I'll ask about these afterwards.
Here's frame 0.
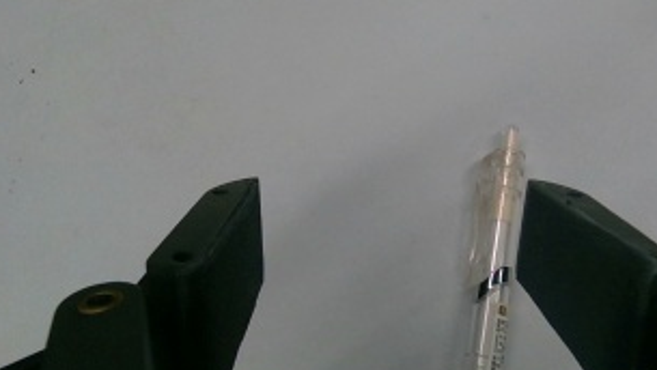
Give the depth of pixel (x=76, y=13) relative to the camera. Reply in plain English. About 259 millimetres.
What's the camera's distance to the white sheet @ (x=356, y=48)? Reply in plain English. Around 209 millimetres.
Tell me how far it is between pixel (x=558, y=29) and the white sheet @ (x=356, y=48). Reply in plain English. About 85 millimetres, straight-line.
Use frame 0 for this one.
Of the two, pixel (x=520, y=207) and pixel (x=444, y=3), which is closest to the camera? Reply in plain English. I'd say pixel (x=520, y=207).
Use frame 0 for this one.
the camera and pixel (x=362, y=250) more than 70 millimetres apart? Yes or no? Yes.
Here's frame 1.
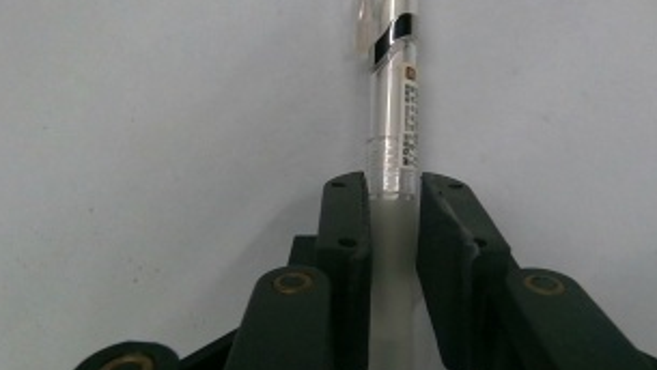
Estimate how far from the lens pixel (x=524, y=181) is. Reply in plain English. I'd estimate 110 millimetres.
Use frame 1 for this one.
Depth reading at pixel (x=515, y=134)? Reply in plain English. Pixel (x=515, y=134) sits about 112 millimetres away.
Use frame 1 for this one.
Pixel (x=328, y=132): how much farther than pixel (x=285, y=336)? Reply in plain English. 57 millimetres farther.
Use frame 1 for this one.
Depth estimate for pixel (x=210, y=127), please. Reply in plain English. It's roughly 123 millimetres from the lens.
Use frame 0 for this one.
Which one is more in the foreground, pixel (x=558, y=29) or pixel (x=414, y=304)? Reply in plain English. Pixel (x=414, y=304) is nearer.
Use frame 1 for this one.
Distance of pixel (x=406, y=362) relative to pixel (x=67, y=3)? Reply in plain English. 129 millimetres
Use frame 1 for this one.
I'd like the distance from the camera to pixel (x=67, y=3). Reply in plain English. The camera is 134 millimetres from pixel (x=67, y=3).
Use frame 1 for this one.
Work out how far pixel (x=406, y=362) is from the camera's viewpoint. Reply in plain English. That's 97 millimetres.
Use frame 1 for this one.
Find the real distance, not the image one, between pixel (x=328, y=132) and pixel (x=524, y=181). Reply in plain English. Approximately 50 millimetres.
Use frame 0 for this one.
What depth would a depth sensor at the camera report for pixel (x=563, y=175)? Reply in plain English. Close to 164 millimetres.
